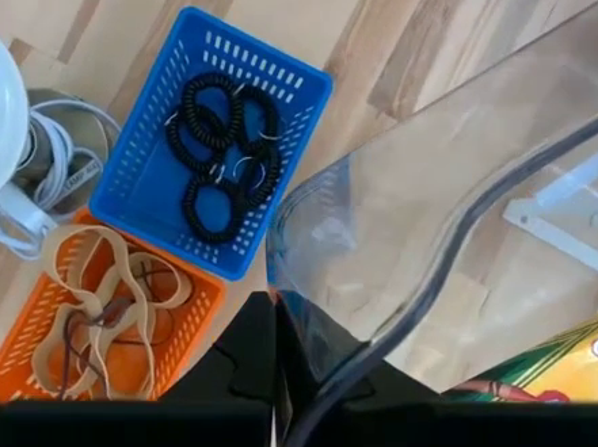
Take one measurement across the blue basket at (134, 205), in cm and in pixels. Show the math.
Physical span ≈ 11.3 cm
Edges: (134, 107), (289, 181)
Apparent span = √((289 − 134)² + (181 − 107)²) = 172 px
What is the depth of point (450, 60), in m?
0.360
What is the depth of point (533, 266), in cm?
37.3
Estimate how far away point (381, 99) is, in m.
0.358
